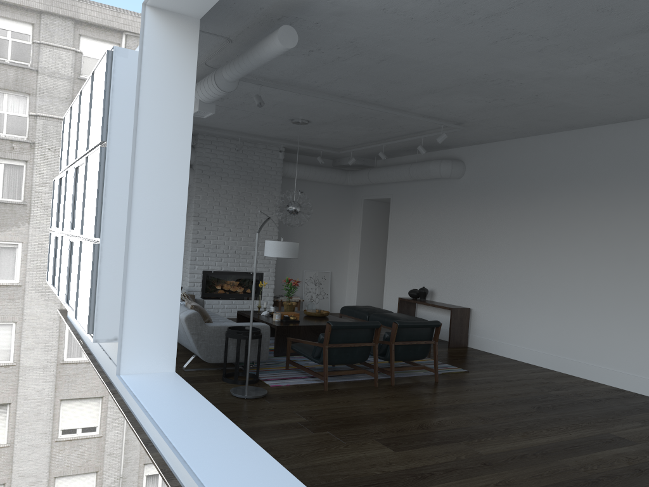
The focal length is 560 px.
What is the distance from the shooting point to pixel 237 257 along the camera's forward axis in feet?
33.4

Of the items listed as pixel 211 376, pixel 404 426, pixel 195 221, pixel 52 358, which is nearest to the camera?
pixel 404 426

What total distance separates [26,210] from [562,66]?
13.2 meters

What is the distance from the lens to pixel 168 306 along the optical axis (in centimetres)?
359

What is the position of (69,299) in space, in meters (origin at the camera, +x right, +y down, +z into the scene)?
(-4.98, 1.09, 10.97)

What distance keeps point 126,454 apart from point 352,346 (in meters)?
12.3

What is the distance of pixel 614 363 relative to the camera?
22.3 feet

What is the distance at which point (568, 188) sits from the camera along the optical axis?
752 centimetres

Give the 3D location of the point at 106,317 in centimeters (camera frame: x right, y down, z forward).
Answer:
(-175, 59, 451)

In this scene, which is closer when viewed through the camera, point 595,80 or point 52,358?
point 595,80

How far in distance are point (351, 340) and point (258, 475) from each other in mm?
3792

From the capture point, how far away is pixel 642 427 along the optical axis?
5.18 metres

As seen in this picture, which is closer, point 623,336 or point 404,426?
point 404,426

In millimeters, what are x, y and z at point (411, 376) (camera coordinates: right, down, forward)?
(1013, 1554, 6579)

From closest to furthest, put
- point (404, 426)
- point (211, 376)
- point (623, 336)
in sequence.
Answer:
point (404, 426)
point (211, 376)
point (623, 336)

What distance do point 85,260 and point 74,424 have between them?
15.5 ft

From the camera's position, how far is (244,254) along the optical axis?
1028cm

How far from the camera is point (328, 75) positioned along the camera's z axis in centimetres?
585

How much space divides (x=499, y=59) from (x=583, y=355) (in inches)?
164

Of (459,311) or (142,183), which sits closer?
(142,183)

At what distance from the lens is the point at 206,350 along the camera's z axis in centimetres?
588

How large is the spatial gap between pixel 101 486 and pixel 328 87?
13.7m

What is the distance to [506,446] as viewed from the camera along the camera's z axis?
440cm
